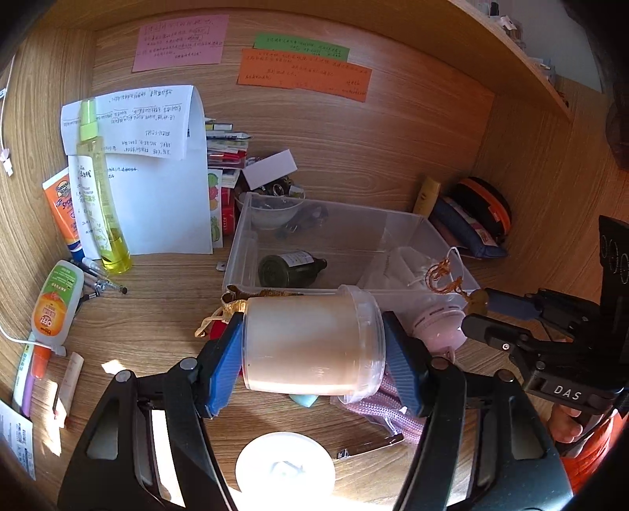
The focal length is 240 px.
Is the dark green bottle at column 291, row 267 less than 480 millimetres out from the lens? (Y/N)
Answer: Y
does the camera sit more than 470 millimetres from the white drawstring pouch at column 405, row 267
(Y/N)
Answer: N
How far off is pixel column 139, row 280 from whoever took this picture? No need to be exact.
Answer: ~240 millimetres
